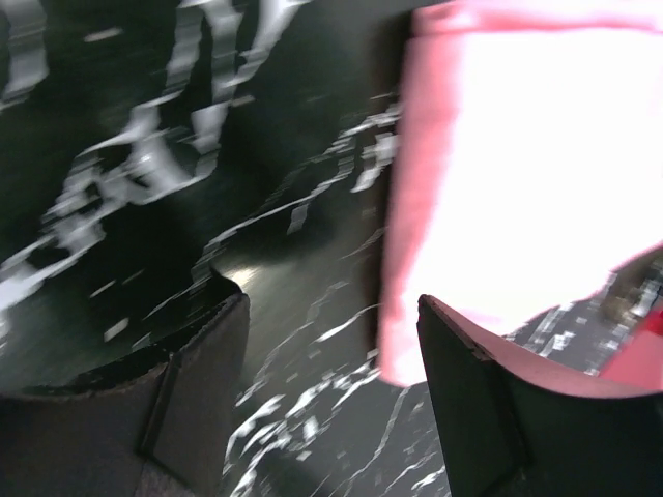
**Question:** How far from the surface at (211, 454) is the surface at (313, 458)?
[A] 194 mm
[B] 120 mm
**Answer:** [B] 120 mm

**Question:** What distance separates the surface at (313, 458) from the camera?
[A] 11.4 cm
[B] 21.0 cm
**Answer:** [B] 21.0 cm

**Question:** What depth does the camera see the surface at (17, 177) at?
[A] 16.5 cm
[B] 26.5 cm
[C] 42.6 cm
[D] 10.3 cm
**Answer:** [D] 10.3 cm

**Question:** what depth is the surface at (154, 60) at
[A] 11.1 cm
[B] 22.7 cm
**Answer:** [A] 11.1 cm

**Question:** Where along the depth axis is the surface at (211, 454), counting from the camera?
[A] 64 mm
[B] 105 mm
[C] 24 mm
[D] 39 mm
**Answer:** [B] 105 mm

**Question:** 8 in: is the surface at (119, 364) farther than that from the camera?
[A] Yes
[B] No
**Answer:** [B] No

